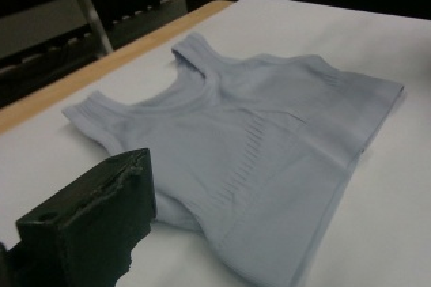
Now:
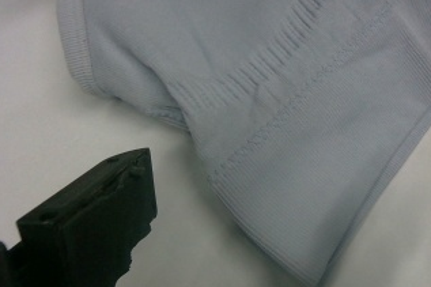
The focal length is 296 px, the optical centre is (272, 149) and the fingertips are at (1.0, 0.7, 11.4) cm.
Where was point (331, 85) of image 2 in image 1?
[275, 184]
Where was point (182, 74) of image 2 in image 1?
[192, 197]
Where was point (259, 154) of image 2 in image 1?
[241, 230]
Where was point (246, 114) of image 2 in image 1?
[230, 211]
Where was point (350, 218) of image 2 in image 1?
[304, 250]
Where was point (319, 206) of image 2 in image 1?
[282, 250]
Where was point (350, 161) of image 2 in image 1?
[296, 223]
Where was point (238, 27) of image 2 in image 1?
[217, 166]
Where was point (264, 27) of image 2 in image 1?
[232, 163]
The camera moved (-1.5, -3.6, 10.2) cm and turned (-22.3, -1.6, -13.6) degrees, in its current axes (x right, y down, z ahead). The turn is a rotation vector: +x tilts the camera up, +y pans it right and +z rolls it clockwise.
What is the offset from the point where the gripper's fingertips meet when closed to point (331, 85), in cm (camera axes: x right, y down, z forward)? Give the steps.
Match in image 1: (275, 184)
Lens distortion: small
Without the rotation = (275, 184) rotated by (22.3, 1.6, 13.6) degrees = (289, 68)
Disparity in x = 289 - 331 = -42 px
Pixels from centre = 289 - 272 = 17 px
Depth = (focal length * move right - pixels from centre * move ahead) / disparity = (296 * (-1.5) - 17 * 10.2) / (-42) = (-444 - 173.4) / (-42) = -617.4 / (-42) = 14.7 cm
Right of the camera = (x - centre x) * depth / focal length = (331 - 272) * 14.7 / 296 = 2.9 cm
Down from the camera = (y - centre y) * depth / focal length = (85 - 149) * 14.7 / 296 = -3.2 cm
Offset = (right, down, depth) - fingertips = (2.9, -3.2, 14.7) - (1.0, 0.7, 11.4) = (1.9, -3.9, 3.3) cm
Between the fingers? no
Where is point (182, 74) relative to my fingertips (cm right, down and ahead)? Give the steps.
Match in image 1: (192, 197)
Lens distortion: small, but the parallax is too slight for a reliable depth
Depth by eye: about 12.9 cm
Right of the camera = (x - centre x) * depth / focal length = (182 - 272) * 12.9 / 296 = -3.9 cm
Down from the camera = (y - centre y) * depth / focal length = (74 - 149) * 12.9 / 296 = -3.3 cm
Offset = (right, down, depth) - fingertips = (-3.9, -3.3, 12.9) - (1.0, 0.7, 11.4) = (-4.9, -4.0, 1.5) cm
Between the fingers? no
